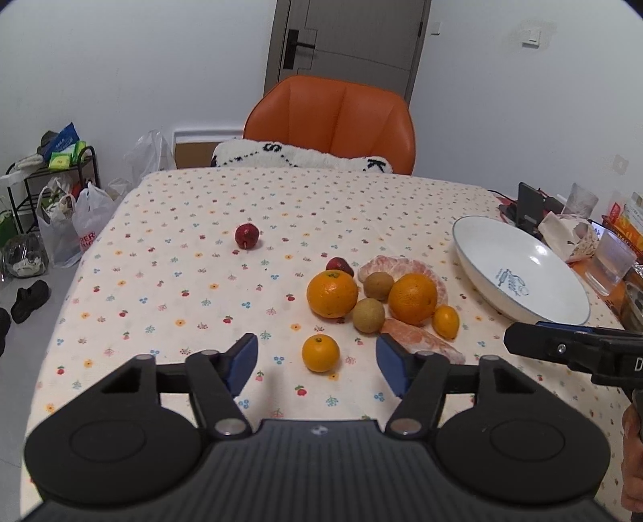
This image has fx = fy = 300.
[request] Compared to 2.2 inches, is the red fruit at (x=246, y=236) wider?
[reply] no
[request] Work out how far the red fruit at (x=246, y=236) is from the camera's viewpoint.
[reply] The camera sees the red fruit at (x=246, y=236) at a depth of 11 inches.
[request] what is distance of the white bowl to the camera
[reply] Along the camera's viewing axis, the white bowl is 13 inches out.
